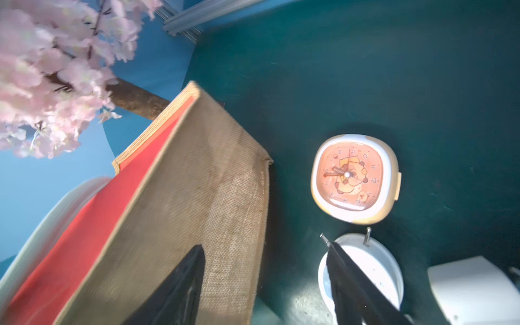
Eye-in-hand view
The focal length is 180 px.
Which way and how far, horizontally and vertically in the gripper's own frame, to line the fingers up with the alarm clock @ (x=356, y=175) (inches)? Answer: It's 4.5 inches right and 1.0 inches down.
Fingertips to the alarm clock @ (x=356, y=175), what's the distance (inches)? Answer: It measures 6.8 inches.
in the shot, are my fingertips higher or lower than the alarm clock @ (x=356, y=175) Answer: The fingertips are lower in the shot.
